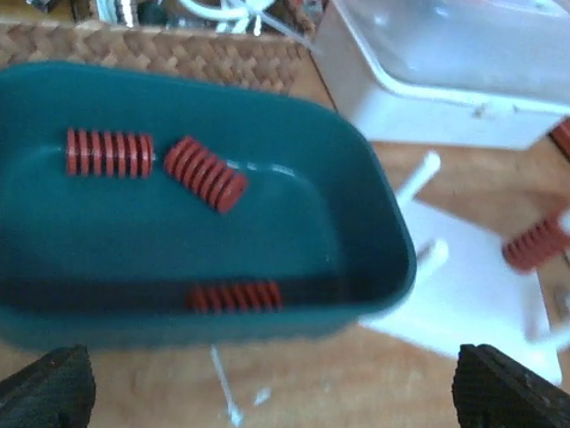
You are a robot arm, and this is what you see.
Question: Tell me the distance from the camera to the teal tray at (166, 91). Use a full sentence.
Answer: The range from the camera to the teal tray at (166, 91) is 29 centimeters.

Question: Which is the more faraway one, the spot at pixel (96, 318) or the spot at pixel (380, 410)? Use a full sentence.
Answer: Of the pair the spot at pixel (96, 318) and the spot at pixel (380, 410), the one farther out is the spot at pixel (380, 410).

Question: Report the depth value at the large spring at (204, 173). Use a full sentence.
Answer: Measured from the camera, the large spring at (204, 173) is 31 centimeters away.

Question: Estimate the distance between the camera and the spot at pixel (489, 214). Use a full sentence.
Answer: In camera coordinates, the spot at pixel (489, 214) has a depth of 44 centimeters.

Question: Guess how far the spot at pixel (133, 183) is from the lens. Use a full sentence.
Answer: The camera is separated from the spot at pixel (133, 183) by 31 centimeters.

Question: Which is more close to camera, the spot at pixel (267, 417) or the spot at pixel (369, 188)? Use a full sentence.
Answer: Checking the spot at pixel (267, 417) against the spot at pixel (369, 188), the one with less depth is the spot at pixel (267, 417).

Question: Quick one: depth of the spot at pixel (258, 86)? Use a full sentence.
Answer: The camera sees the spot at pixel (258, 86) at a depth of 34 centimeters.

